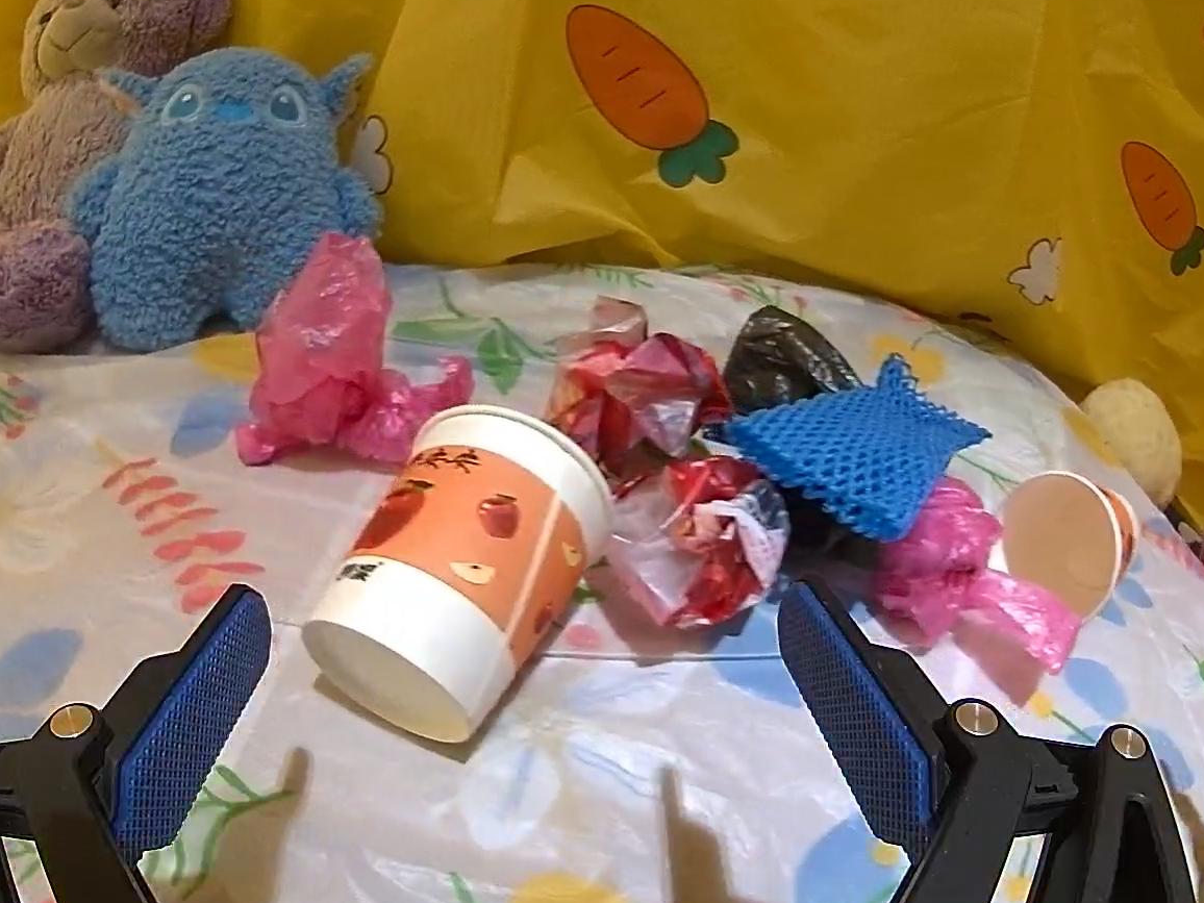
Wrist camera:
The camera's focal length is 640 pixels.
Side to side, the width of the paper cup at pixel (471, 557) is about 2 inches.
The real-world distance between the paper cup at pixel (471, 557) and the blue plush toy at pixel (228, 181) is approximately 11 inches.
